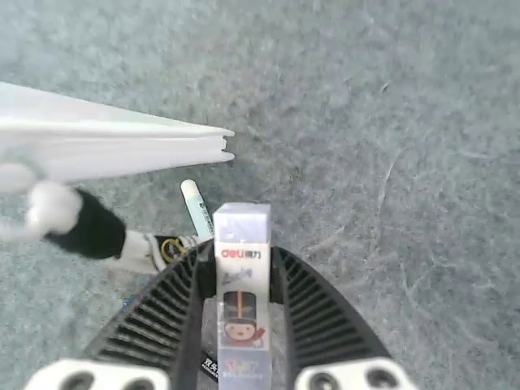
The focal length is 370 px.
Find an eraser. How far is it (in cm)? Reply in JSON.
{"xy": [241, 223], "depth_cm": 11.5}
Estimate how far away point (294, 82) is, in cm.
29.3
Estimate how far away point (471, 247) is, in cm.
25.3
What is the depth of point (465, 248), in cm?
25.3
